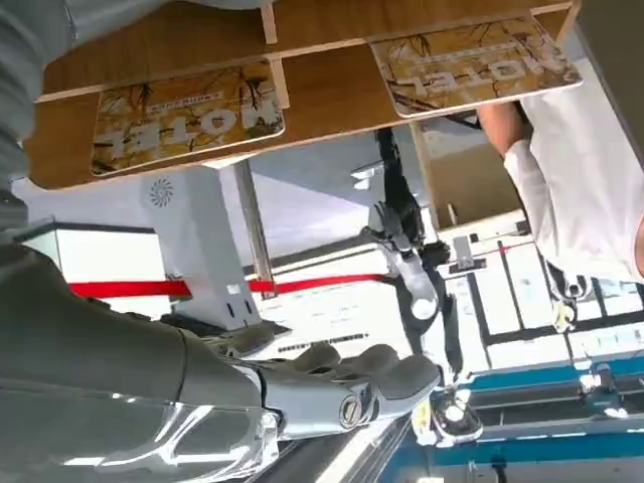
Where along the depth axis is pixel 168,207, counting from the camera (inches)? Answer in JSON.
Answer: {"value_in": 54.7}
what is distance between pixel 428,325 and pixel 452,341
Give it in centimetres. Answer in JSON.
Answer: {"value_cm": 16.0}
